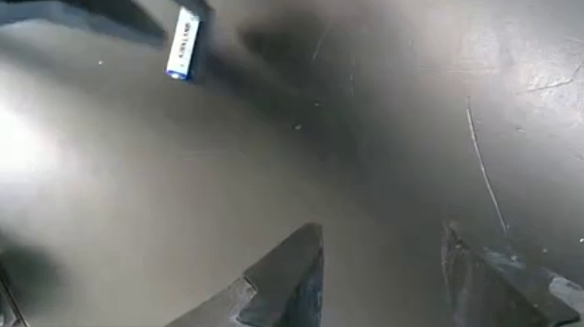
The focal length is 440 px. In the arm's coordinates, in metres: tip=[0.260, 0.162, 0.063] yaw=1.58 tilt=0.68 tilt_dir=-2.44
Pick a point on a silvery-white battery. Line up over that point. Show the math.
Silvery-white battery: at (187, 31)
Going straight down, the gripper lands at: (440, 238)
Error right in the image ≈ -0.129 m
Error up in the image ≈ 0.108 m
Image right, in the arm's axes = (cos(yaw), sin(yaw)) = (cos(1.58), sin(1.58)) = (-0.009, 1.000)
Image up, in the arm's axes = (-sin(yaw), cos(yaw)) = (-1.000, -0.009)
Move = error right · image right + error up · image up = -0.129 · (-0.009, 1.000) + 0.108 · (-1.000, -0.009) = (-0.107, -0.130) m
New position = tip + move = (0.260, 0.162) + (-0.107, -0.130) = (0.153, 0.032) m
Distance to move = √((-0.107)² + (-0.130)²) = 0.168 m
Lined up already (within 0.02 m)? 0.168 ≥ 0.02, so no
